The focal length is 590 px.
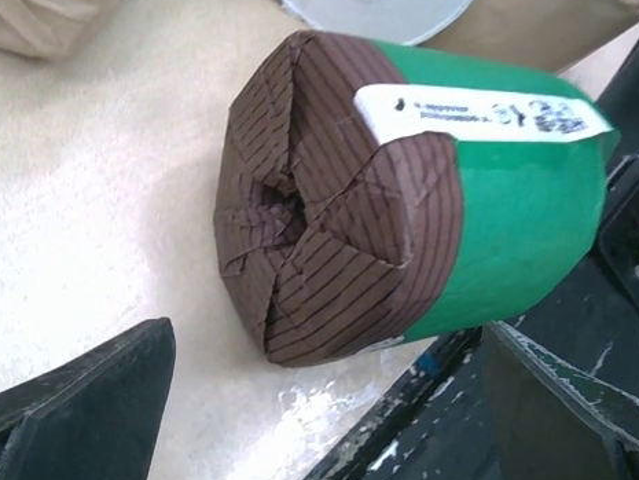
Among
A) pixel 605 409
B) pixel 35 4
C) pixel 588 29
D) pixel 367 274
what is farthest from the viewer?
pixel 588 29

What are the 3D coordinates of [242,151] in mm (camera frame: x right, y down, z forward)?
(-27, -31, 209)

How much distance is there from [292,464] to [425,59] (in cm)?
15.8

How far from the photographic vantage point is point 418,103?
17.0cm

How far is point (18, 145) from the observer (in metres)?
0.219

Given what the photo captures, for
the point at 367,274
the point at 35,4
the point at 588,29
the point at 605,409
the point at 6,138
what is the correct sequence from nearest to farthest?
the point at 605,409 → the point at 367,274 → the point at 35,4 → the point at 6,138 → the point at 588,29

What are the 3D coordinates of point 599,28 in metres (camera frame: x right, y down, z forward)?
(0.143, -0.108, 0.291)

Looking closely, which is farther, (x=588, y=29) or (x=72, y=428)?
(x=588, y=29)

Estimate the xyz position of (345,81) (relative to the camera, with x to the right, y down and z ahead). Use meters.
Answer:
(0.008, -0.045, 0.168)

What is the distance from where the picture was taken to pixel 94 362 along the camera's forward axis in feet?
0.371

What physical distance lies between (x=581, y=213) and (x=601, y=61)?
12.96 inches

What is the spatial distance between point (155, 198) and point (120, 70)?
2.25 inches

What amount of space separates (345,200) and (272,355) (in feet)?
0.231

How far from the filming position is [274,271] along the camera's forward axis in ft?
0.643

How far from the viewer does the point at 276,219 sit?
204mm

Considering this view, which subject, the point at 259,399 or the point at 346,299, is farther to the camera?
the point at 259,399

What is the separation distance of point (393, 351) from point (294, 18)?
0.177 meters

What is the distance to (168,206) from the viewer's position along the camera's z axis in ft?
0.789

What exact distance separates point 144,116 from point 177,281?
0.071 meters

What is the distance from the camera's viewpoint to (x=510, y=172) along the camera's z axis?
7.17 inches

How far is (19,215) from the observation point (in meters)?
0.212

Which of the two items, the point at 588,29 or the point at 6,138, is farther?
the point at 588,29

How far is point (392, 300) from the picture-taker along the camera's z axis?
167 millimetres
